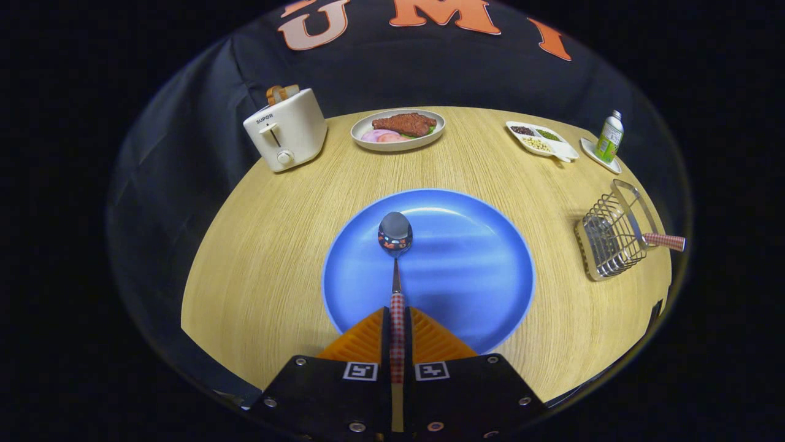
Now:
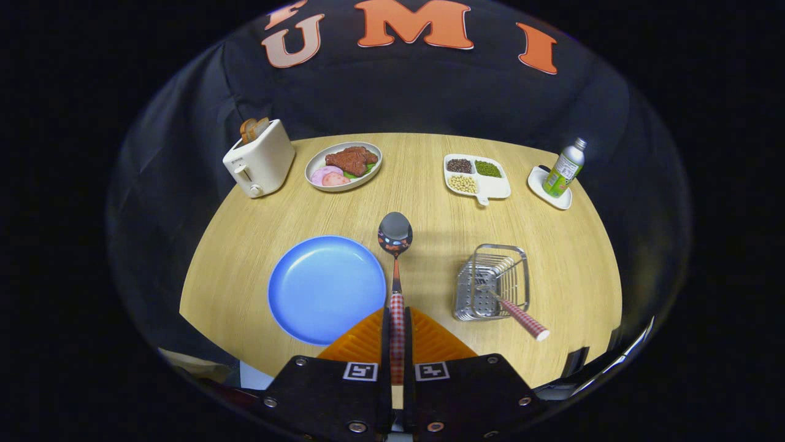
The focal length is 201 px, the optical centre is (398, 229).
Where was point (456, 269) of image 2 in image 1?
[573, 224]
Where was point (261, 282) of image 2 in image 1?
[302, 272]
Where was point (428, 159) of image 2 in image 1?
[488, 125]
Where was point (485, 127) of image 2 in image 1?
[523, 104]
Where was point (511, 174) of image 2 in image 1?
[568, 141]
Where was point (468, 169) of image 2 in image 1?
[532, 134]
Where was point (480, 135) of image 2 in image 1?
[519, 112]
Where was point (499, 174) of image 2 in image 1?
[560, 140]
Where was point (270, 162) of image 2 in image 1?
[306, 123]
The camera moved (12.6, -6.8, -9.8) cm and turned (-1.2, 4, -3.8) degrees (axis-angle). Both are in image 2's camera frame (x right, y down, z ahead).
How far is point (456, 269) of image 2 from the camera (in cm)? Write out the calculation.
Match in image 1: (573, 224)
Lens distortion: too large to triangulate
Estimated depth ≈ 30.8 cm
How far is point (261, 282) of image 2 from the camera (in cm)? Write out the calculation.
Match in image 1: (302, 272)
Lens distortion: too large to triangulate
Estimated depth ≈ 30.2 cm
